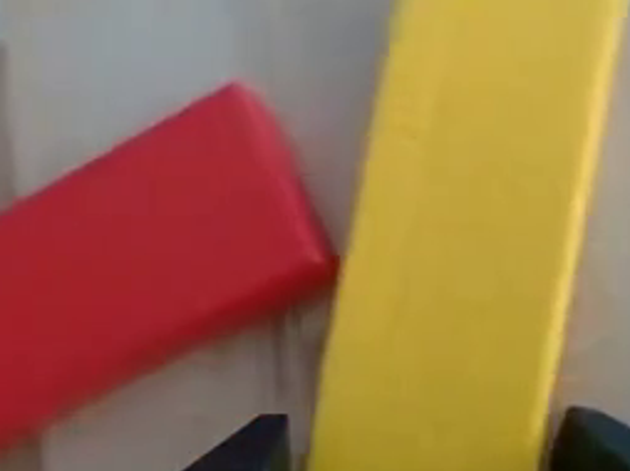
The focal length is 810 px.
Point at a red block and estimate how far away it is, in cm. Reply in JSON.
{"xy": [31, 338], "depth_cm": 11.4}
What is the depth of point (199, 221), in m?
0.110
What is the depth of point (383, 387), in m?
0.102
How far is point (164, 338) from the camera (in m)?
0.111
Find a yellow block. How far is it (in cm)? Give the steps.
Location: (455, 281)
Opposite edges: (343, 260), (570, 303)
Size in pixels = sqrt((570 - 343)^2 + (303 - 260)^2) = 231 px
True size: about 2.9 cm
Distance from the camera = focal length * true size / size in pixels = 810 * 2.9 / 231 = 10.2 cm
